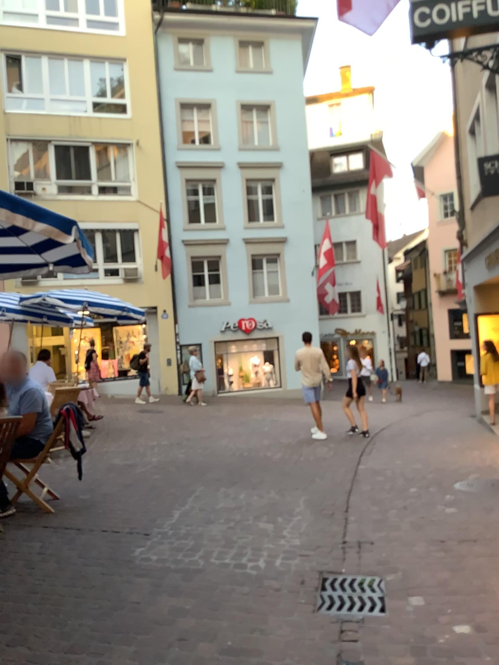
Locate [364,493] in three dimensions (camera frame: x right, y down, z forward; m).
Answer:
(1.01, 1.47, 4.79)

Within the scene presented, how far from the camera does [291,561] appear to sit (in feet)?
11.4

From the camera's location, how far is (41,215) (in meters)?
2.73

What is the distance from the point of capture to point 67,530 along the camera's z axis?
4.02 m

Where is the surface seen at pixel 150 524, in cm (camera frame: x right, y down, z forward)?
(-74, 151, 414)

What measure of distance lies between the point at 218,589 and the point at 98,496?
83.2 inches

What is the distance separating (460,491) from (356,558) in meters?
1.59

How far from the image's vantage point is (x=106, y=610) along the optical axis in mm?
2850

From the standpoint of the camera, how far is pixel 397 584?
3.10 meters

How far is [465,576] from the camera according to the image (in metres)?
3.12

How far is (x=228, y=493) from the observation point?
4.89 m

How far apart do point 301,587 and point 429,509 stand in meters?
1.62

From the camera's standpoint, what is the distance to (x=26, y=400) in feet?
14.9

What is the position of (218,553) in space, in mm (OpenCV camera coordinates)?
(-198, 1502, 3600)

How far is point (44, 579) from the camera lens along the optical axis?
321cm
